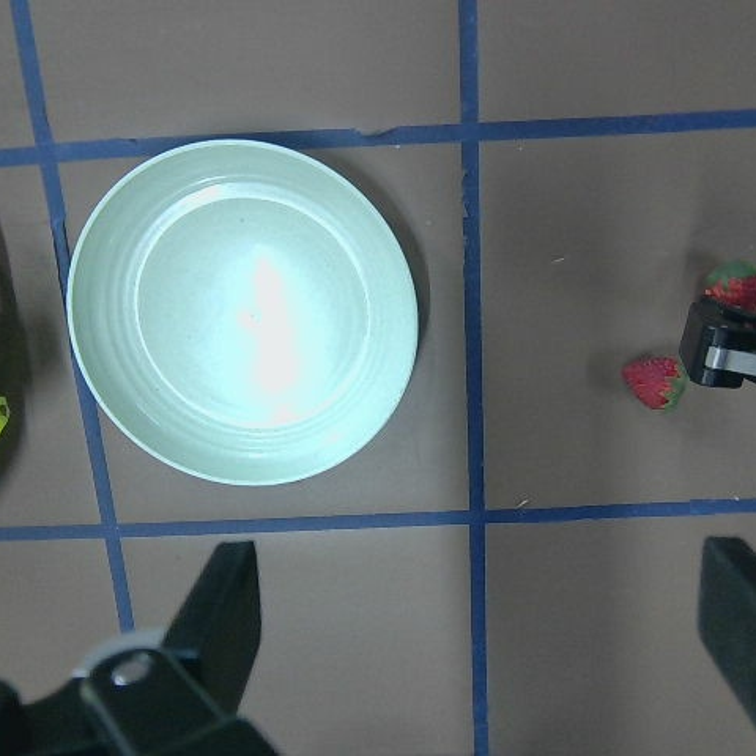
Query: What distance separates the strawberry seen at column 655, row 378 from the camera, in centimeters? Round it.
Result: ~43 centimeters
Query: I'm about to grab the strawberry seen at column 655, row 378. How wide is it, in centimeters? Round it.
Result: ~3 centimeters
